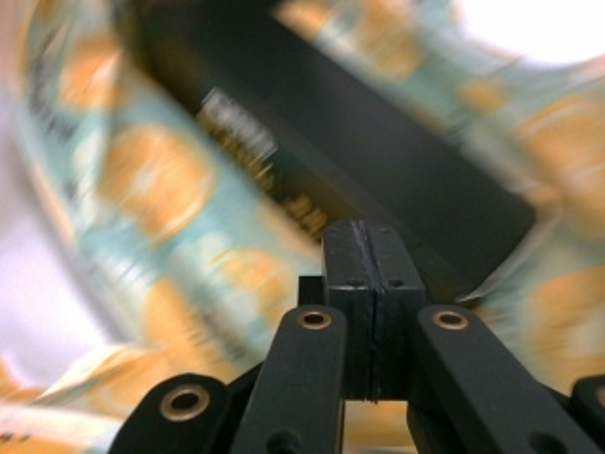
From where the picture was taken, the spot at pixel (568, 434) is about 45 mm away.
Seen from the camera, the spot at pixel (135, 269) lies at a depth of 122 mm.
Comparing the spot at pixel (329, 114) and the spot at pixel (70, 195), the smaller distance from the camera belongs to the spot at pixel (70, 195).
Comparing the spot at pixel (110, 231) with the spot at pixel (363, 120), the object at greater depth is the spot at pixel (363, 120).
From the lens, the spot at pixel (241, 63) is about 163 mm away.
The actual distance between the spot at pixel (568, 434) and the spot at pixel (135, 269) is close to 111 mm.
